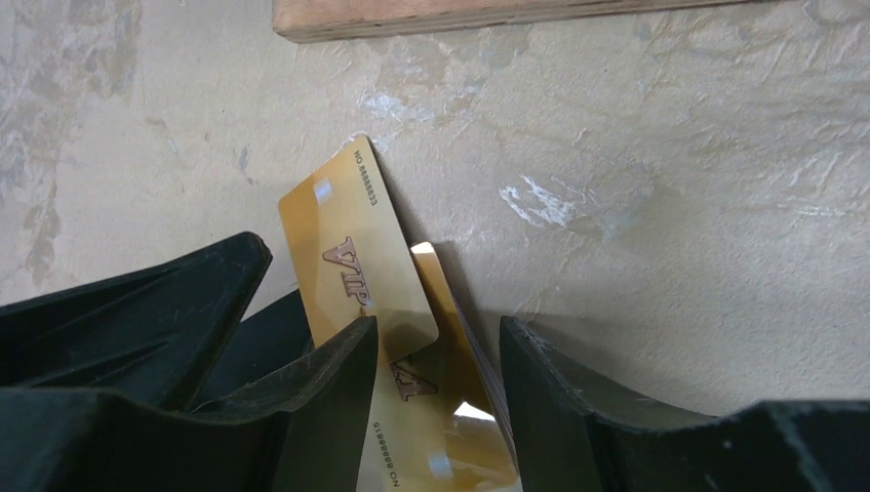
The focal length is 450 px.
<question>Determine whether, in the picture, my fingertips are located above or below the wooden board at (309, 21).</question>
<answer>In the picture, the fingertips are below the wooden board at (309, 21).</answer>
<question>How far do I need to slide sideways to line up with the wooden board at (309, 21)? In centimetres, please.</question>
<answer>Probably 4.9 cm left.</answer>
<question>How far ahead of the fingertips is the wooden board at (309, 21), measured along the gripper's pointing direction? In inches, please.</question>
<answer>3.8 in.</answer>
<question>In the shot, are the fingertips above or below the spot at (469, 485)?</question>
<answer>In the shot, the fingertips are above the spot at (469, 485).</answer>
